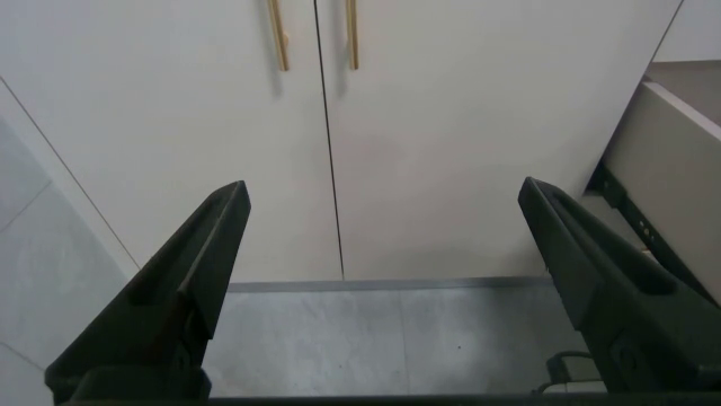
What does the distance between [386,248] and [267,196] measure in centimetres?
23.0

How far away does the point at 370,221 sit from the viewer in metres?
0.61

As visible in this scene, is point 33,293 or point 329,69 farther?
point 33,293

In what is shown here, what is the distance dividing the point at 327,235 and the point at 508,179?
304mm

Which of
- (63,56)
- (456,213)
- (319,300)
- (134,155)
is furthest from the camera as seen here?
(319,300)

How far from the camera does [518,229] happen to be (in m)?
0.63

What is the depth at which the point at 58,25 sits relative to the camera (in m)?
0.40

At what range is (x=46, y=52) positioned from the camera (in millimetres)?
415

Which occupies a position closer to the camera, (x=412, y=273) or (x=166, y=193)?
(x=166, y=193)

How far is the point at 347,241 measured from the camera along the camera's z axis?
0.64 meters

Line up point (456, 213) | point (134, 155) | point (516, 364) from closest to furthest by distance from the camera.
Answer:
point (134, 155) < point (456, 213) < point (516, 364)

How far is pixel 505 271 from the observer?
0.71 meters

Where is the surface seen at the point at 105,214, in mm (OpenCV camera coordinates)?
(-411, 15, 589)

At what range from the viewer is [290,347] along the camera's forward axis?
29.10 inches

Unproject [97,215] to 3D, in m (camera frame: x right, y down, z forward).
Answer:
(-0.426, 0.017, 0.591)

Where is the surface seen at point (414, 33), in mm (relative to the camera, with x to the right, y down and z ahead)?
(62, -192, 406)

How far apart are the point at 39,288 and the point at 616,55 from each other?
829mm

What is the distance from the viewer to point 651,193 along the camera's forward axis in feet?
1.54

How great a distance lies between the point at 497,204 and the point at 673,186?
0.724ft

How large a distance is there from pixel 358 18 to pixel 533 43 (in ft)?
0.66

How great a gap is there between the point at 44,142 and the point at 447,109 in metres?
0.55

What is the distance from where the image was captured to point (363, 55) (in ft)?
1.39

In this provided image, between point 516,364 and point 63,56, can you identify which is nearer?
point 63,56
